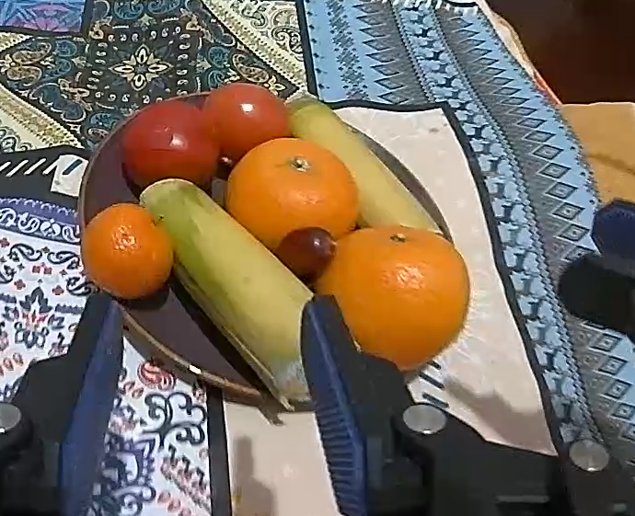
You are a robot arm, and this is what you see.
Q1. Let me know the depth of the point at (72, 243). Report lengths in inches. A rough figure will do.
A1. approximately 10 inches

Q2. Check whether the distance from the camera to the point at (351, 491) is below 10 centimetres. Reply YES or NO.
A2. YES

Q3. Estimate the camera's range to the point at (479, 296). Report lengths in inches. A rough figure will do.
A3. approximately 12 inches

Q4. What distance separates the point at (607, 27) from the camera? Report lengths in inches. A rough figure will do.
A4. approximately 74 inches

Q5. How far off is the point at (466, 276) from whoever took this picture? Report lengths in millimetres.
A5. approximately 240 millimetres

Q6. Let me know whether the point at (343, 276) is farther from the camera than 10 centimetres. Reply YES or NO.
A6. YES

